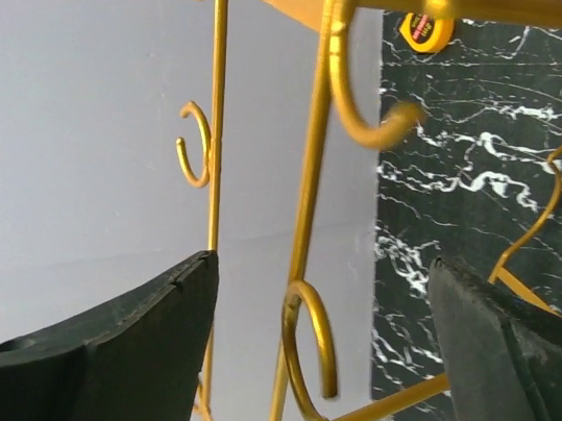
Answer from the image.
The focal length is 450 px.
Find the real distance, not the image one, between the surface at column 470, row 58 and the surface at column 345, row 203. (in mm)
244 mm
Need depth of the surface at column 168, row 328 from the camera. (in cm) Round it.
11 cm
